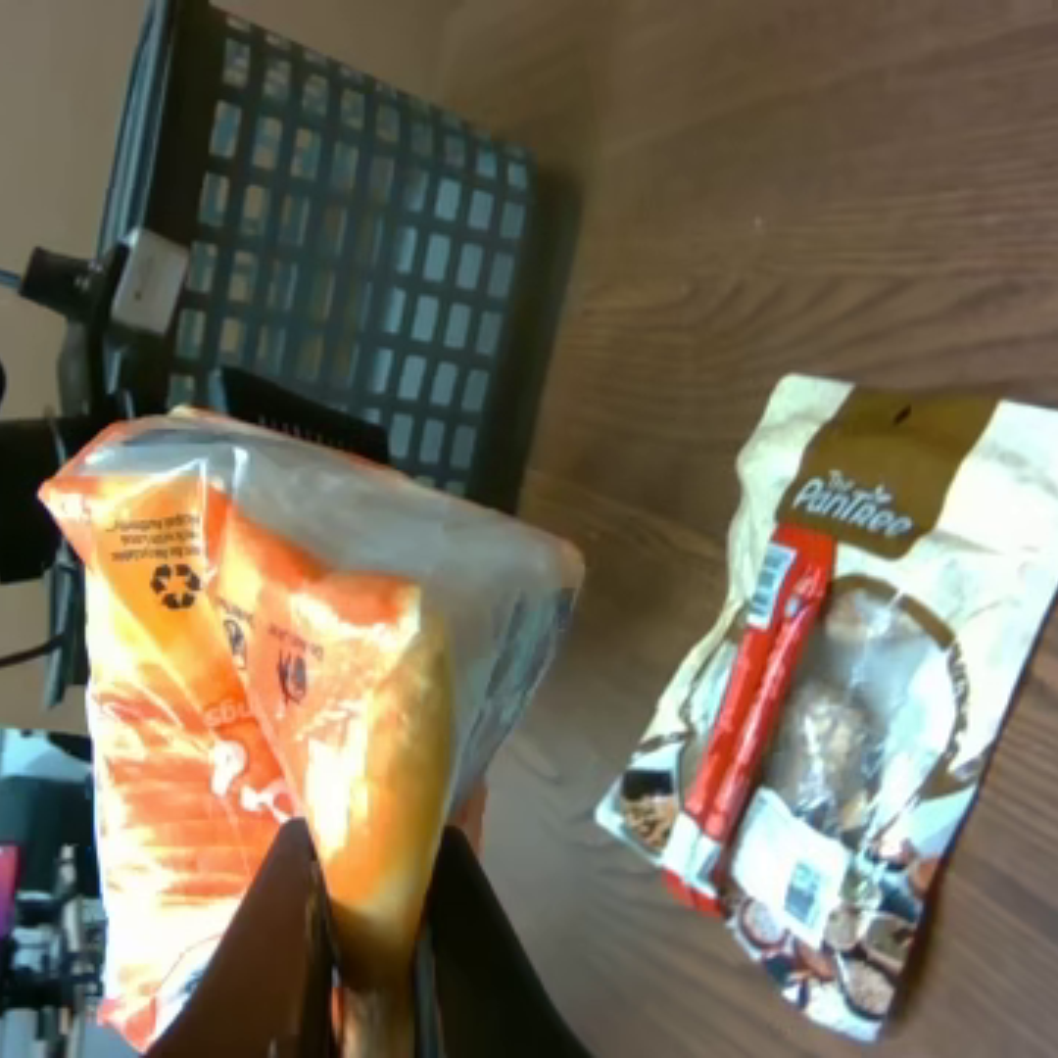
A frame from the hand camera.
Q1. In OpenGL-style texture coordinates with v = 0 at the bottom of the image, which has the greater v, the packet @ (792,792) or the barcode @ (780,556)?
A1. The barcode

Q2. Which way should I slide the crop box to centre the barcode, right or left?
A2. Right

